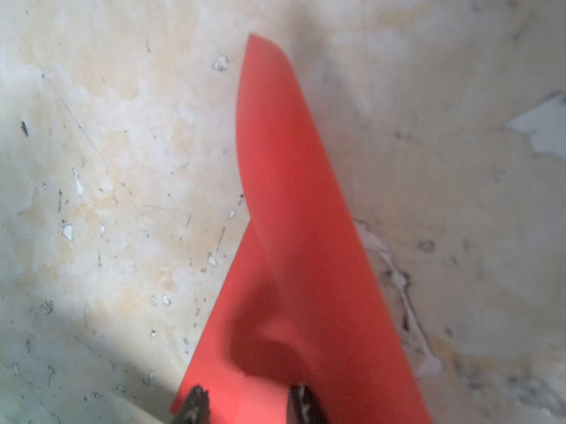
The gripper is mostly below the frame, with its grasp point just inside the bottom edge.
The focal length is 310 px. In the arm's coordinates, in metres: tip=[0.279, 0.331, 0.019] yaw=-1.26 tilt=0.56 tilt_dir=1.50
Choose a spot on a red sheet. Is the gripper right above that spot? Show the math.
Red sheet: at (300, 325)
Going straight down, the gripper lands at: (253, 384)
Error right in the picture ≈ 0.015 m
Error up in the picture ≈ 0.026 m
Picture right, in the arm's axes = (cos(yaw), sin(yaw)) = (cos(-1.26), sin(-1.26)) = (0.306, -0.952)
Picture up, in the arm's axes = (-sin(yaw), cos(yaw)) = (0.952, 0.306)
Move = error right * picture right + error up * picture up = 0.015 * (0.306, -0.952) + 0.026 * (0.952, 0.306) = (0.029, -0.006) m
Goal = tip + move = (0.279, 0.331) + (0.029, -0.006) = (0.308, 0.325) m
Distance to move = sqrt(0.029^2 + (-0.006)^2) = 0.030 m
Lined up (within 0.02 m)? 0.030 >= 0.02, so no
